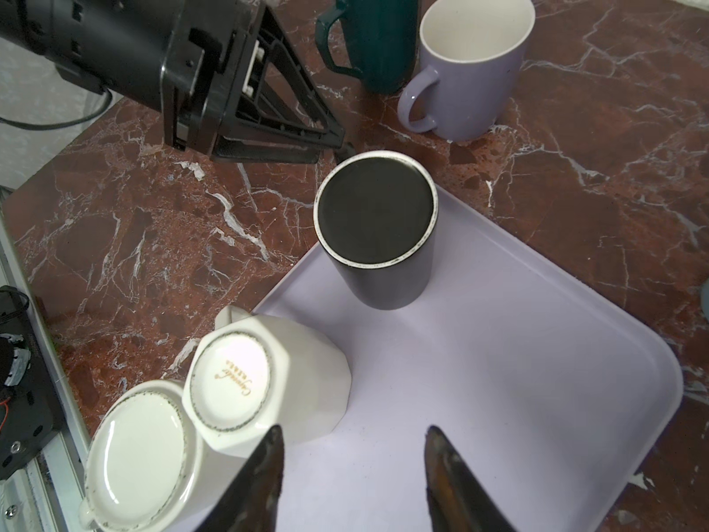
Scrolling through this picture from its upper end, which of the black mug near x=377, y=194 or the dark teal mug near x=377, y=23 do you come across first?
Answer: the dark teal mug
Scanning the photo from top to bottom, do you reach the black mug near x=377, y=194 after the dark teal mug near x=377, y=23?
Answer: yes
